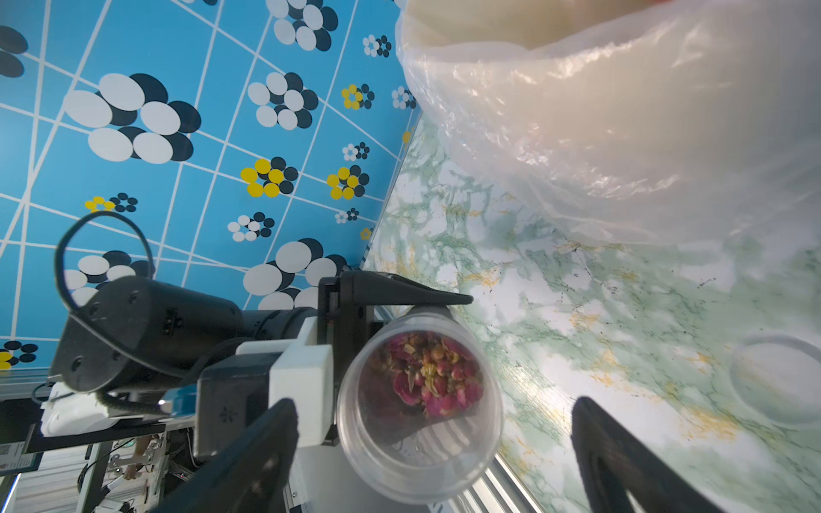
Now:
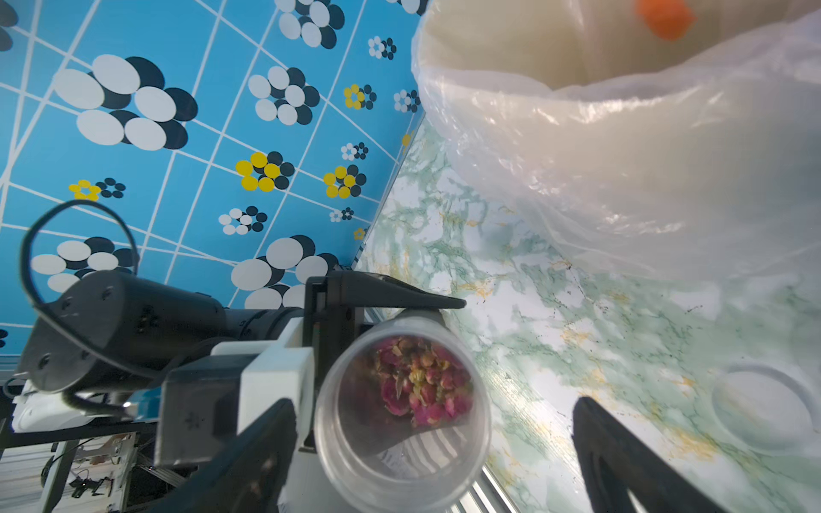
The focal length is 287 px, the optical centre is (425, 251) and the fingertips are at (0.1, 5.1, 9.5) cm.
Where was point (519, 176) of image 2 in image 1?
[506, 149]
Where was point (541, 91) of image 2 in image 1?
[519, 53]
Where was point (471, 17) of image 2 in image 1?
out of view
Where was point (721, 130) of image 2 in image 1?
[704, 67]
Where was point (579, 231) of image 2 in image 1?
[571, 199]
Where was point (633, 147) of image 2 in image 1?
[615, 98]
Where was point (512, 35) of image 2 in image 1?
[498, 12]
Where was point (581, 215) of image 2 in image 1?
[571, 182]
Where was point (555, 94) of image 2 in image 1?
[531, 53]
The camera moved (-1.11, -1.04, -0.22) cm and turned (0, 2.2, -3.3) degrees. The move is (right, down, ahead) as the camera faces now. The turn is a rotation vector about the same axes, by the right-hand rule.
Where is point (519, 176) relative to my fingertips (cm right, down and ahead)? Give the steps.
In image 1: (506, 149)
Lens distortion: small
Corrected for the turn = (506, 149) rotated by (0, -2.2, 3.3) degrees = (500, 155)
Parallax in y = 155 − 176 = -21 px
Pixels from centre = 155 − 251 = -96 px
Depth = (focal length × move down − pixels from centre × move ahead) ÷ parallax = (287 × (-1.04) − (-96) × (-0.22)) ÷ (-21) = (-298.48 − 21.12) ÷ (-21) = -319.6 ÷ (-21) = 15.2 cm
Right of the camera ≈ 4.9 cm
Down from the camera ≈ -3.7 cm
Offset = (right, down, depth) − fingertips = (4.9, -3.7, 15.2) − (0.1, 5.1, 9.5) = (4.8, -8.8, 5.7) cm
Between the fingers? no
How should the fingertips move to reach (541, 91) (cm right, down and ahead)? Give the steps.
In image 1: (519, 53)
Lens distortion: small
Corrected for the turn = (519, 53) rotated by (0, -2.2, 3.3) degrees = (518, 61)
Parallax in y = 61 − 91 = -30 px
Pixels from centre = 61 − 251 = -190 px
Depth = (focal length × move down − pixels from centre × move ahead) ÷ parallax = (287 × (-1.04) − (-190) × (-0.22)) ÷ (-30) = (-298.48 − 41.8) ÷ (-30) = -340.28 ÷ (-30) = 11.3 cm
Right of the camera ≈ 4.5 cm
Down from the camera ≈ -5.9 cm
Offset = (right, down, depth) − fingertips = (4.5, -5.9, 11.3) − (0.1, 5.1, 9.5) = (4.4, -11.0, 1.8) cm
Between the fingers? no
